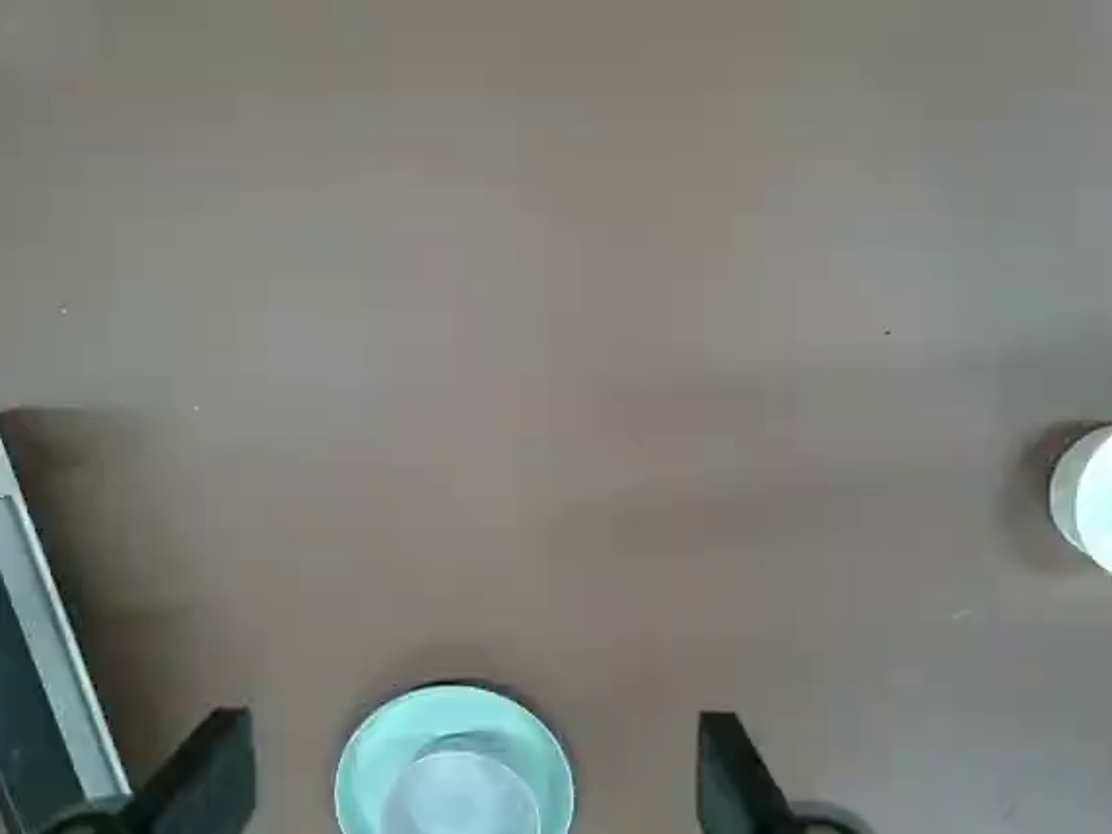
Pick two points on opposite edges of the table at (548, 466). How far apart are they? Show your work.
Actual span ≈ 76.7 cm
Edges: (24, 466), (1039, 466)
Span in the image = 1039 − 24 = 1015 px
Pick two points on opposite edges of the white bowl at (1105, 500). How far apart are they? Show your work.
Actual span ≈ 9.3 cm
Edges: (1093, 430), (1093, 560)
Span in the image = 560 − 430 = 130 px
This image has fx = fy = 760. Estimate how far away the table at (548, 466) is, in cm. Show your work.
Distance from the camera = focal length × actual span ÷ span in the image = 760 × 76.7 ÷ 1015 = 57.4 cm
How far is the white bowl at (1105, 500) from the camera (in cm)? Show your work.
Distance from the camera = focal length × actual span ÷ span in the image = 760 × 9.3 ÷ 130 = 54.4 cm
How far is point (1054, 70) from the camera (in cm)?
52.2
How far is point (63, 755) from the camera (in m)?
0.477
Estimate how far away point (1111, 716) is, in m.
0.588
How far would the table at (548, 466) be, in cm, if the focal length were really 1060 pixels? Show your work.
Distance from the camera = focal length × actual span ÷ span in the image = 1060 × 76.7 ÷ 1015 = 80.1 cm
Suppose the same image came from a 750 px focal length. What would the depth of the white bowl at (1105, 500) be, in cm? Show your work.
Distance from the camera = focal length × actual span ÷ span in the image = 750 × 9.3 ÷ 130 = 53.7 cm
